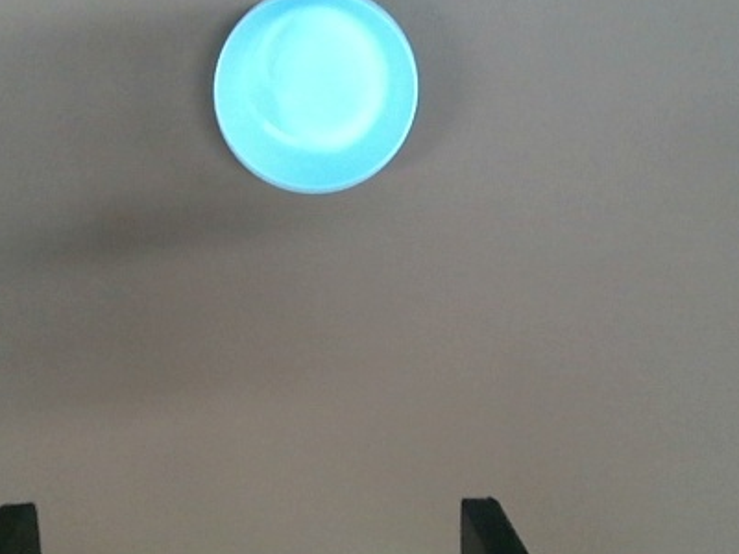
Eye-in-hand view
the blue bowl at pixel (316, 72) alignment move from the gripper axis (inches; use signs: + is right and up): [+1.0, +5.5]
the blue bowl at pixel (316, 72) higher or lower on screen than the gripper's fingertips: higher
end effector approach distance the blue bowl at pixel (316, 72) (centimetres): 31.1
